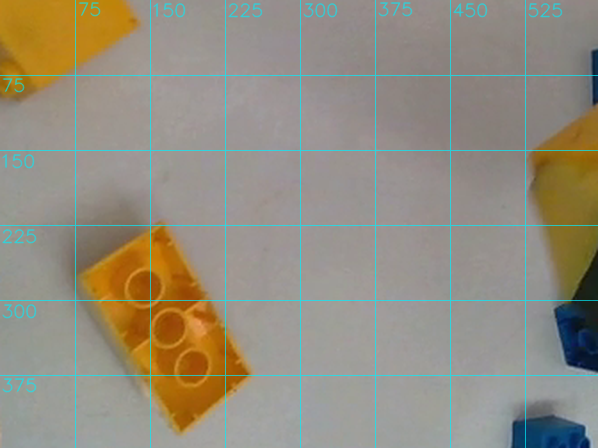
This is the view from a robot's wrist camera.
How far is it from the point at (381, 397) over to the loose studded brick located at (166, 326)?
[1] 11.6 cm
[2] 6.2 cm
1
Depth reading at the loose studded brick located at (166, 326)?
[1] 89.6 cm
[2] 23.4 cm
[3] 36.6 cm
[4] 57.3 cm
2
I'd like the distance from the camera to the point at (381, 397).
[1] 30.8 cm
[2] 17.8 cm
1
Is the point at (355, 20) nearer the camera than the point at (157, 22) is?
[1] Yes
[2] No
2
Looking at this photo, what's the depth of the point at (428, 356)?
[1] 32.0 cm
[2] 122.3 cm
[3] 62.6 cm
1
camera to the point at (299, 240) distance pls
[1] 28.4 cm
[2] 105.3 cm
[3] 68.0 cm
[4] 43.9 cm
1
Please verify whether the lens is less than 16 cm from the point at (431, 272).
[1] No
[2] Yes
1
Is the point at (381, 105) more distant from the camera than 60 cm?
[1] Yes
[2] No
2
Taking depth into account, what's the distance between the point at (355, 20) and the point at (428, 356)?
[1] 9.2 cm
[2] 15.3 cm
2
